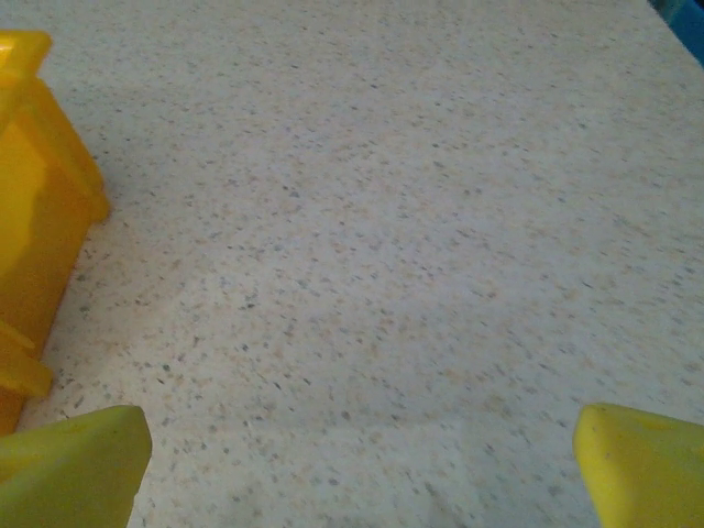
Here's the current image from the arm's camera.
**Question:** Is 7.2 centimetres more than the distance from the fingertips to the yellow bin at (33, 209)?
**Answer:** nope

